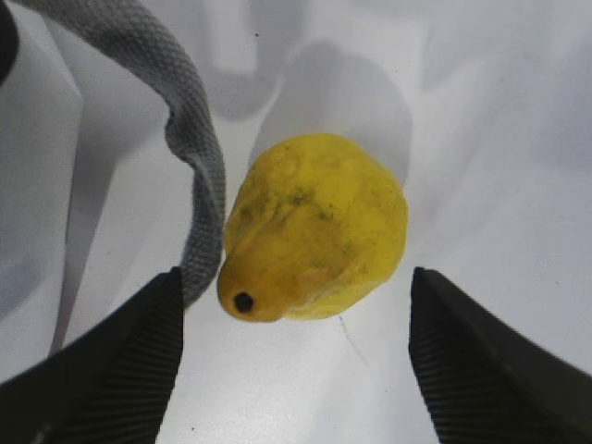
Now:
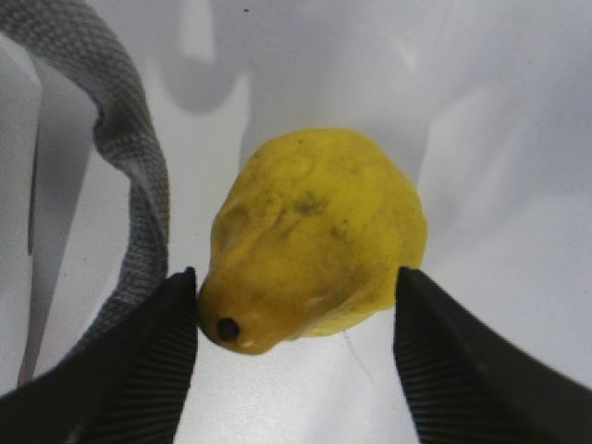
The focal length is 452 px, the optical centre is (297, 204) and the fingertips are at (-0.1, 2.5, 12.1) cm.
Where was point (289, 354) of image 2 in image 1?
[291, 339]
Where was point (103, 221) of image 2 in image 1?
[126, 219]
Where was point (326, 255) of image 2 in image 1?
[318, 235]
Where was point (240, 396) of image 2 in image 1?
[247, 380]
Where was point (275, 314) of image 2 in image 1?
[279, 283]
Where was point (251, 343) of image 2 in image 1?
[263, 311]
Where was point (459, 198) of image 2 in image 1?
[440, 193]
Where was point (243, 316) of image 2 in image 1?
[254, 289]
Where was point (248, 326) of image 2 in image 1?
[259, 296]
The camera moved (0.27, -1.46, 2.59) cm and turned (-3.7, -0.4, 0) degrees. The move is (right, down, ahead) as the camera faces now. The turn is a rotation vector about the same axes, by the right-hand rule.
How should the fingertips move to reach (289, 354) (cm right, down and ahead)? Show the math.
Same point in image 1: (291, 339)
Lens distortion: small
Corrected for the turn = (291, 339) rotated by (3.7, 0.4, 0) degrees = (294, 308)
Parallax in y = 308 - 354 = -46 px
Pixels from centre = 308 - 204 = 104 px
Depth = (focal length · move down - pixels from centre · move ahead) / parallax = (452 · (-1.46) - 104 · 2.59) / (-46) = (-659.92 - 269.36) / (-46) = -929.28 / (-46) = 20.2 cm
Right of the camera = (x - centre x) · depth / focal length = (289 - 297) · 20.2 / 452 = -0.4 cm
Down from the camera = (y - centre y) · depth / focal length = (354 - 204) · 20.2 / 452 = 6.7 cm
Offset = (right, down, depth) - fingertips = (-0.4, 6.7, 20.2) - (-0.1, 2.5, 12.1) = (-0.3, 4.2, 8.1) cm
If I closed now, would that point be between the fingertips? no
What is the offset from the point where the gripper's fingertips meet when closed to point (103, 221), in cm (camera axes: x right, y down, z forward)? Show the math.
Same point in image 1: (126, 219)
Lens distortion: small
Corrected for the turn = (126, 219) rotated by (3.7, 0.4, 0) degrees = (130, 190)
Parallax in y = 190 - 221 = -31 px
Pixels from centre = 190 - 204 = -14 px
Depth = (focal length · move down - pixels from centre · move ahead) / parallax = (452 · (-1.46) - (-14) · 2.59) / (-31) = (-659.92 - (-36.26)) / (-31) = -623.66 / (-31) = 20.1 cm
Right of the camera = (x - centre x) · depth / focal length = (103 - 297) · 20.1 / 452 = -8.6 cm
Down from the camera = (y - centre y) · depth / focal length = (221 - 204) · 20.1 / 452 = 0.8 cm
Offset = (right, down, depth) - fingertips = (-8.6, 0.8, 20.1) - (-0.1, 2.5, 12.1) = (-8.5, -1.7, 8.0) cm
If I closed now, would that point be between the fingertips? no
